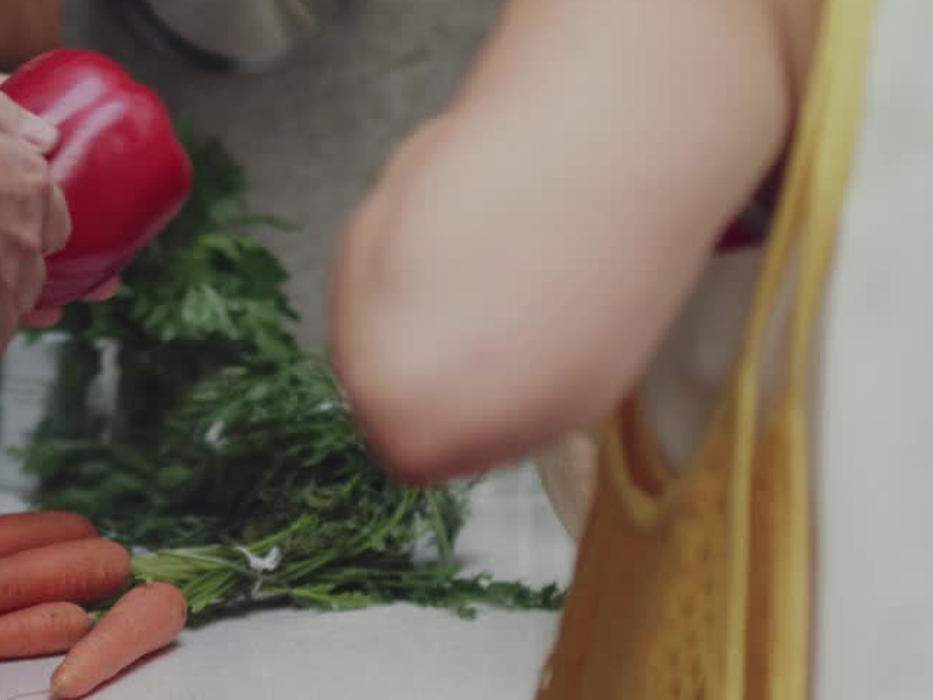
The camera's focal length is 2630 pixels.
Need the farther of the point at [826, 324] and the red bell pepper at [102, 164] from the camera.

The red bell pepper at [102, 164].

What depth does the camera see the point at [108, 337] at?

About 157 cm.

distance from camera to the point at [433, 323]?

About 81 cm.

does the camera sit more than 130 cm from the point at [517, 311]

No.

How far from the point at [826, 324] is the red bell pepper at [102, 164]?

About 40 cm.

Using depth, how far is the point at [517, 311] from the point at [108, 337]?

About 77 cm.

